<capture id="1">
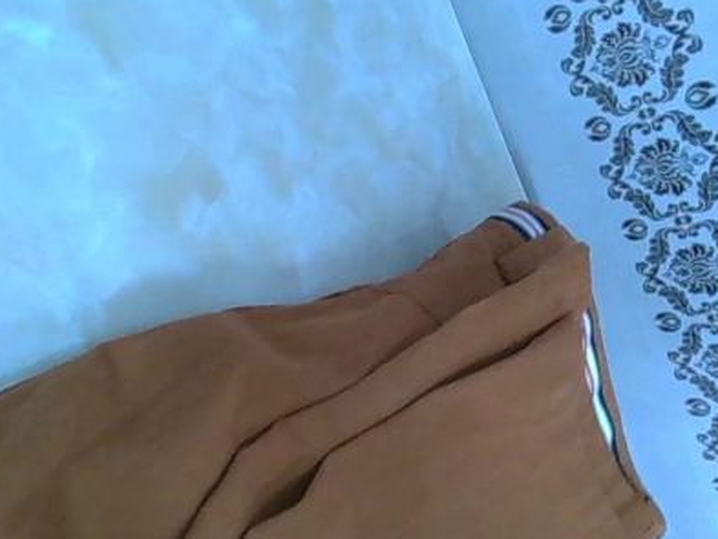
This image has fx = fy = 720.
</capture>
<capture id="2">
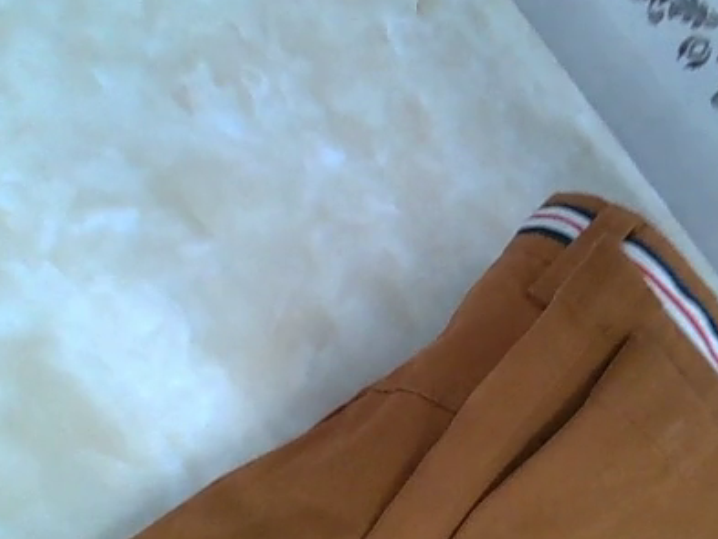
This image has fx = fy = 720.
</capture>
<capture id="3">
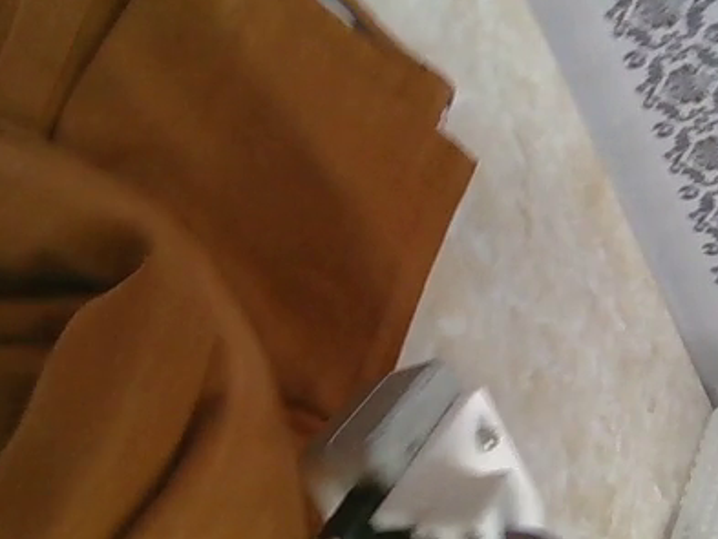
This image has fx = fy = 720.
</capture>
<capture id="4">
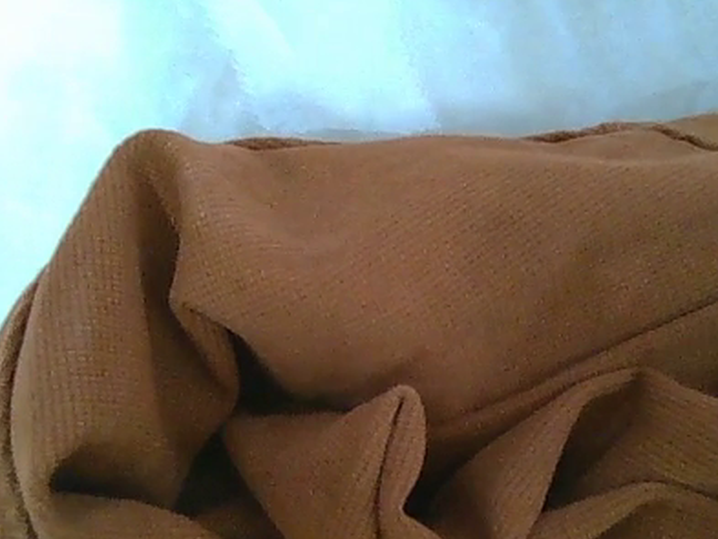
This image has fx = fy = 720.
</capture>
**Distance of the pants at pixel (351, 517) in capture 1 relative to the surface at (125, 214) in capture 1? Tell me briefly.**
Estimated: 136 mm.

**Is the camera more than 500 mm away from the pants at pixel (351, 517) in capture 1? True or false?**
false

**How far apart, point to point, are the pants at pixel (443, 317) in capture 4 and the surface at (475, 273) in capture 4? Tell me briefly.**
About 7 mm, straight-line.

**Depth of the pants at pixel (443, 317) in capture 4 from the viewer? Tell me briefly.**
Roughly 83 mm.

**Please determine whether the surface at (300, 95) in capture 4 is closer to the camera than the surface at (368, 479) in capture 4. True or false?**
false

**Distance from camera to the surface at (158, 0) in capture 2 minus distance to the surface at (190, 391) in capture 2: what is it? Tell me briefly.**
That's about 48 mm.

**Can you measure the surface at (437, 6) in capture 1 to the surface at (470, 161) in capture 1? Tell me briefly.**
I get 81 mm.

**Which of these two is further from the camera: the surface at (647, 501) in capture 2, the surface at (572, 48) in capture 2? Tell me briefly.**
The farther one is the surface at (572, 48) in capture 2.

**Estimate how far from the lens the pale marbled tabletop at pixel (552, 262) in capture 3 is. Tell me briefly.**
The depth is 503 mm.

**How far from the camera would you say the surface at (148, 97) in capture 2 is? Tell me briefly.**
Roughly 268 mm from the viewpoint.

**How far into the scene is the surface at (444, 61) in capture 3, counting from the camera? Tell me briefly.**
Maybe 441 mm.

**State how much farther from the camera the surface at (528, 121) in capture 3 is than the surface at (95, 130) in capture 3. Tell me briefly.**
The surface at (528, 121) in capture 3 is 233 mm farther back.

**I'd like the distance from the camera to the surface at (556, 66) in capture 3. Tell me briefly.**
Its depth is about 527 mm.

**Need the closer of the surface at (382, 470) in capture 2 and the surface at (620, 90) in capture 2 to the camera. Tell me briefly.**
Should be the surface at (382, 470) in capture 2.

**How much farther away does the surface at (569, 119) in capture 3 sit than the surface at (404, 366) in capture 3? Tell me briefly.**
142 mm.

